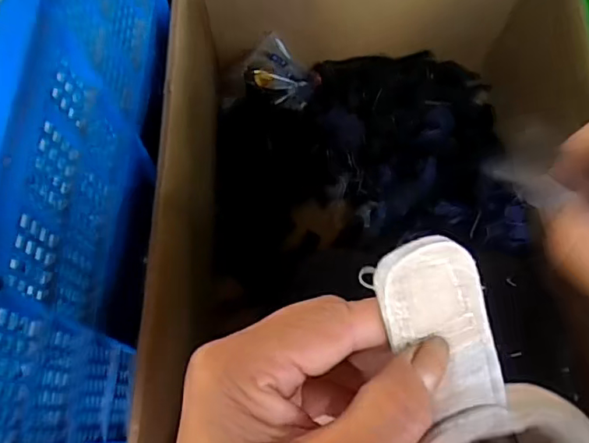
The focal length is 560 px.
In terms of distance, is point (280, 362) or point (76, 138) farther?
point (76, 138)

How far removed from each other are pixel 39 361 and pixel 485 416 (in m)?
0.334

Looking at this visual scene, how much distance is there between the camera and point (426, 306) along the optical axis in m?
0.180

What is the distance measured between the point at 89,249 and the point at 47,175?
0.312 feet

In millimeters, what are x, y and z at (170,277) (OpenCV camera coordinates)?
(-129, 58, 578)

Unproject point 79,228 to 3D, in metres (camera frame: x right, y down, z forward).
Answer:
(-0.179, 0.006, 0.465)

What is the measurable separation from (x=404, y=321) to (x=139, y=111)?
488 mm

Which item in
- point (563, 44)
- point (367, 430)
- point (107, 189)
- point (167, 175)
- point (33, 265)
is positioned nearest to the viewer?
point (367, 430)

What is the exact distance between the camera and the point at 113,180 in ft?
1.731

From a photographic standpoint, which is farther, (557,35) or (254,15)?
(254,15)

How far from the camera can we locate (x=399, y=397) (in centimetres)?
16.5

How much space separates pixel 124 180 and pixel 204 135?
261 millimetres

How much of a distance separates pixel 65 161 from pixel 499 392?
36.7 cm

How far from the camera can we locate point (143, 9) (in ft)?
1.960

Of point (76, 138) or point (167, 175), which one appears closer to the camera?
point (76, 138)

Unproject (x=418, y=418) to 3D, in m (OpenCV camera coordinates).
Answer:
(0.037, 0.058, 0.165)

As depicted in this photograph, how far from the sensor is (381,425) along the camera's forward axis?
0.161 meters

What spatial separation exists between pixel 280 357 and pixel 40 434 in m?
0.333

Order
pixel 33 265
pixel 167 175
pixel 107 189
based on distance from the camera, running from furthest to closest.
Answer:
pixel 167 175
pixel 107 189
pixel 33 265

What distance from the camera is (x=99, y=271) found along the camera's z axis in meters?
0.504

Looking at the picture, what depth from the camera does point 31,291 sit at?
393 mm

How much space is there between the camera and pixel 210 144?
837 millimetres

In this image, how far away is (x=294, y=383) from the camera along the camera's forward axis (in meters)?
0.171
